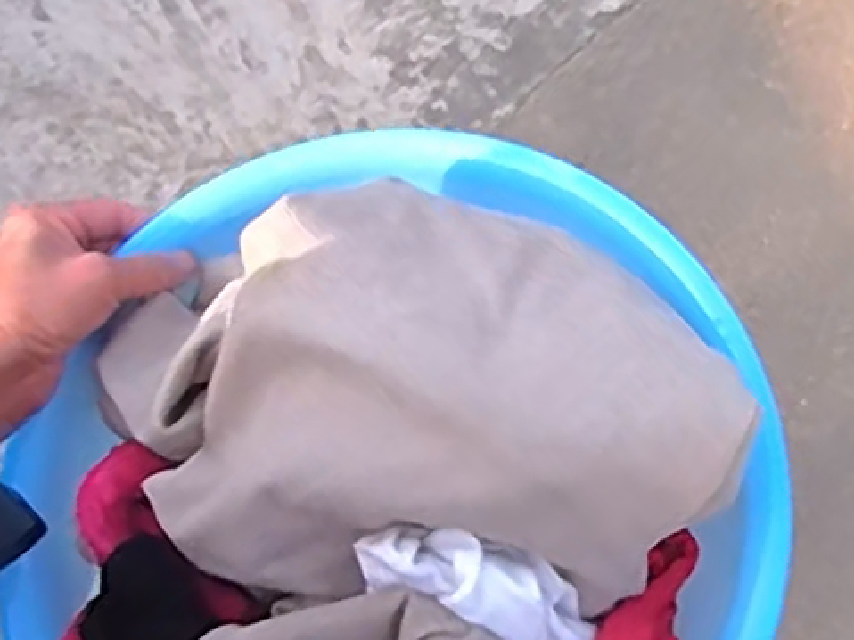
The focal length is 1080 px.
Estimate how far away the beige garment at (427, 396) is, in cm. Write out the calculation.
Edge pixels: (99, 376), (755, 412)
Physical size ~ 26.6 cm
Size in the image = sqrt((755 - 99)**2 + (412 - 376)**2) = 657 px
Depth = focal length * physical size / size in the image = 1080 * 26.6 / 657 = 43.7 cm
